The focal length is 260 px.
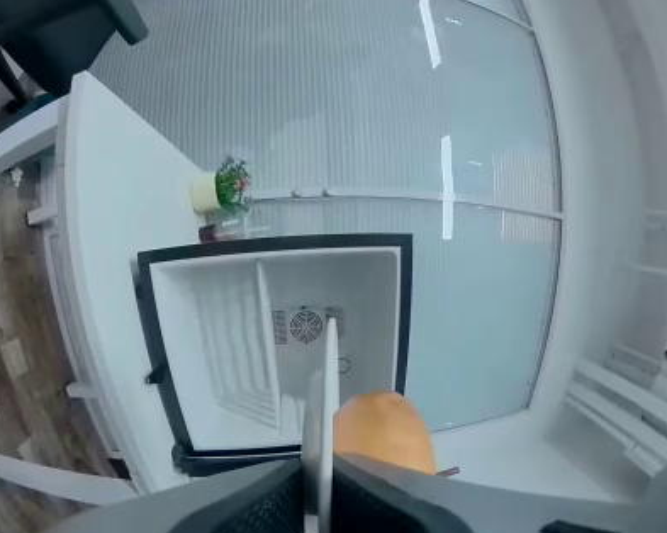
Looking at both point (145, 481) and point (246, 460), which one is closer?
point (145, 481)

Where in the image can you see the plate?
(325,392)

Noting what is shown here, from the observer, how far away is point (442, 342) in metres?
1.00

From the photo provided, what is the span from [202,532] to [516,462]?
1.73 metres

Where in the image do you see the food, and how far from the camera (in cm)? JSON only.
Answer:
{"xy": [382, 433], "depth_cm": 11.1}

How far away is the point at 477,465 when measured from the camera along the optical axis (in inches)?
39.72

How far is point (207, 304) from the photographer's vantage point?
0.55 m

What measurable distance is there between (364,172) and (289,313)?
0.58 m

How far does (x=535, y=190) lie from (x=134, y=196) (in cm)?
144.1

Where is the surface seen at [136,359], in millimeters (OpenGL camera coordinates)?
(-320, -136, -328)

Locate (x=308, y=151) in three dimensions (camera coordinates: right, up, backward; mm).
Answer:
(-83, 398, -878)

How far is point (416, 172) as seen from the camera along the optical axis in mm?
942

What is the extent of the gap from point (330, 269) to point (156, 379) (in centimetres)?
43.2

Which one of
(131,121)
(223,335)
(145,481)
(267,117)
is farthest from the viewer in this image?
(267,117)

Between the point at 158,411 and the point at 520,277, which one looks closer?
the point at 158,411

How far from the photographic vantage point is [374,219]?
0.93 metres

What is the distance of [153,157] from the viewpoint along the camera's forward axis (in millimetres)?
463

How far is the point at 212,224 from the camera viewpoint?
0.76m

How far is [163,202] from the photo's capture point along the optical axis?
1.645 feet
